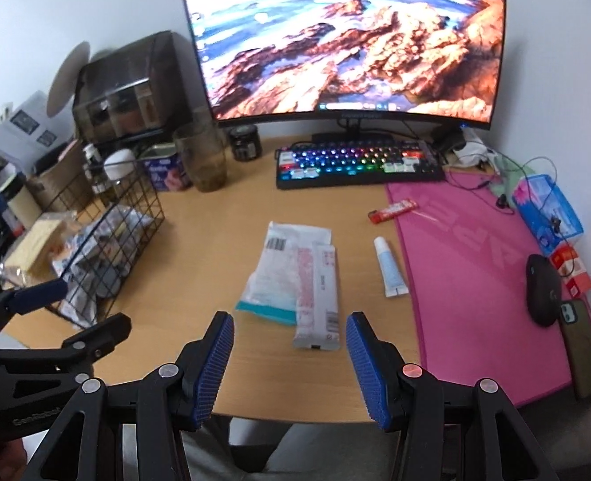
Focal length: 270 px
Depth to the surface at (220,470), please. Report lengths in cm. 28 centimeters, roughly.
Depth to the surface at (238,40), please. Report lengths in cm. 35 centimeters, roughly.
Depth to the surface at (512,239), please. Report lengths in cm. 34 centimeters, roughly.
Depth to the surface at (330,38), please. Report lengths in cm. 34 centimeters, roughly.
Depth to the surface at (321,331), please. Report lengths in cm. 27 centimeters, roughly.
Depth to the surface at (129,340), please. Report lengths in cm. 29 centimeters, roughly.
